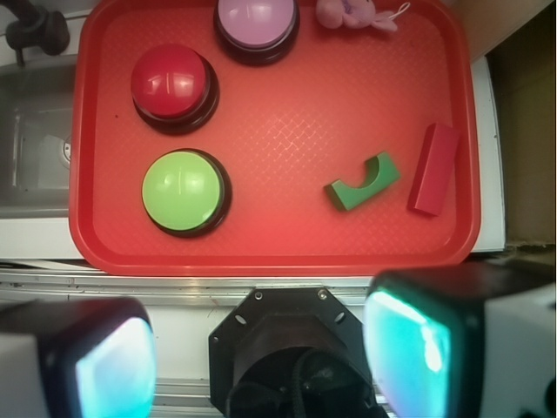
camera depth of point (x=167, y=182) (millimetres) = 249
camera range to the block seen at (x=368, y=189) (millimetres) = 258
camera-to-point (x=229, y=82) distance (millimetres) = 290
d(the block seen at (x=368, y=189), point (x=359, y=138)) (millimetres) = 65
